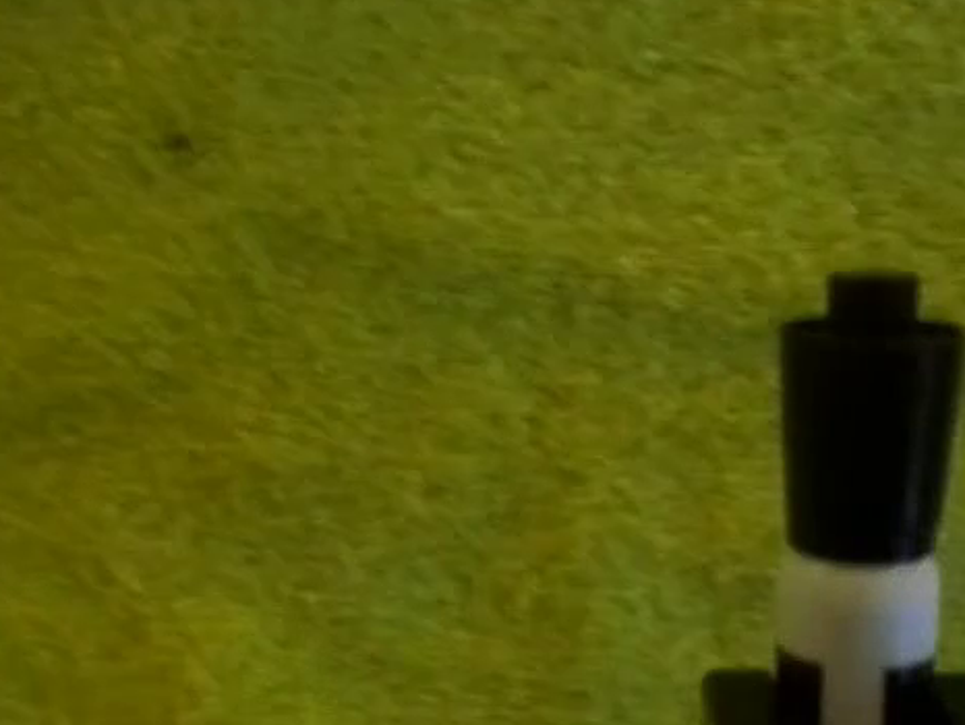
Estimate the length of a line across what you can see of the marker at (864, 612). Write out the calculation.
True size ≈ 1.6 cm
Edge pixels: (777, 605), (936, 619)
Size in pixels = √((936 − 777)² + (619 − 605)²) = 160 px
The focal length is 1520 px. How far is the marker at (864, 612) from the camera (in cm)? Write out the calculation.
Distance = focal length × true size ÷ size in pixels = 1520 × 1.6 ÷ 160 = 15.2 cm
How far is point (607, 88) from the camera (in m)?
0.205
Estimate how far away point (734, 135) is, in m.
0.206
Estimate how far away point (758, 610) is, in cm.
22.4
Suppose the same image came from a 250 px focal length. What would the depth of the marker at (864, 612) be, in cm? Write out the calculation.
Distance = focal length × true size ÷ size in pixels = 250 × 1.6 ÷ 160 = 2.5 cm
